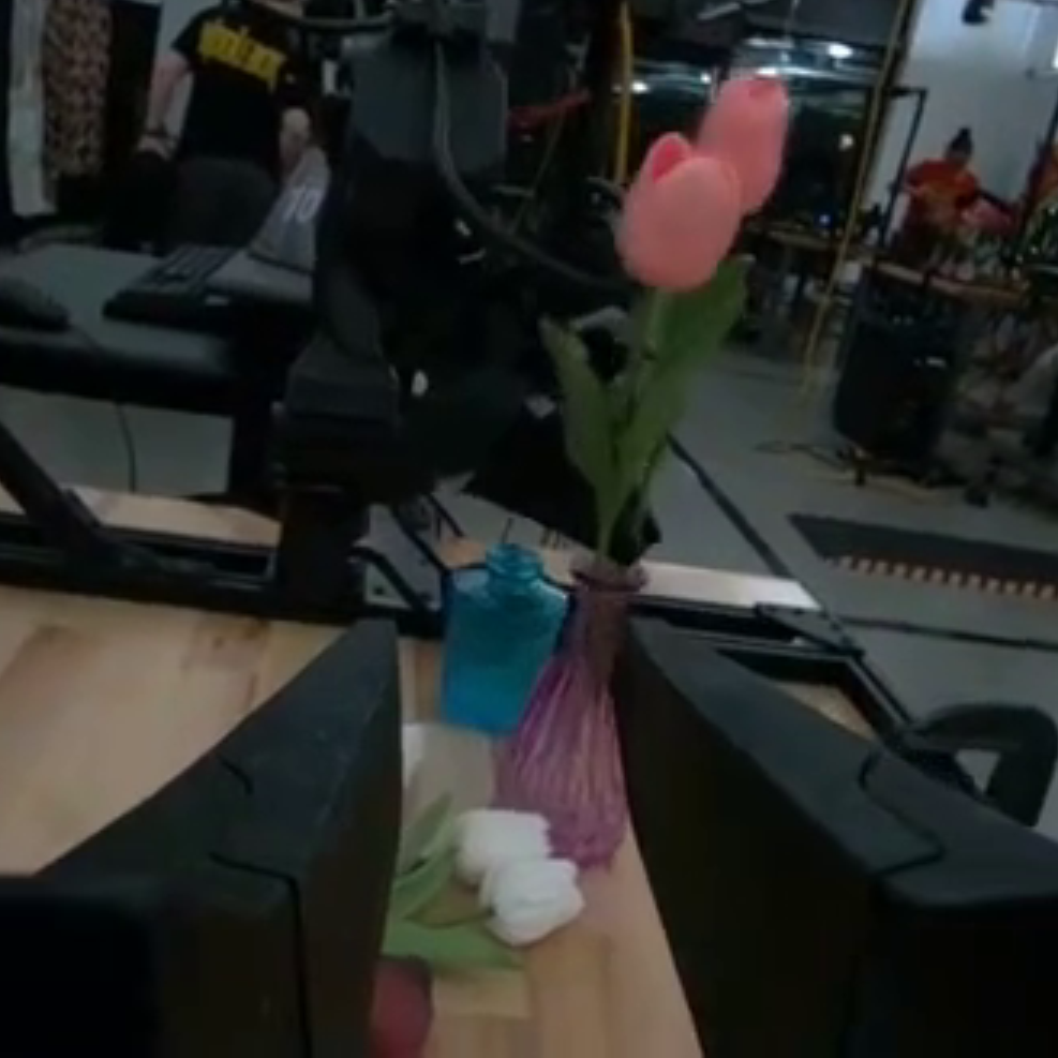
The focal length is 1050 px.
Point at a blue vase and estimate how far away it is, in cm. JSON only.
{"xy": [506, 606], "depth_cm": 57.1}
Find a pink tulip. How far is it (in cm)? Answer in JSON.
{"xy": [676, 233], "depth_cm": 38.2}
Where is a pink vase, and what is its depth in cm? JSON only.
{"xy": [561, 754], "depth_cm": 48.7}
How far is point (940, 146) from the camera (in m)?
4.993
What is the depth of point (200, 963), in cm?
4.1
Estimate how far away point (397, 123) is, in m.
0.394
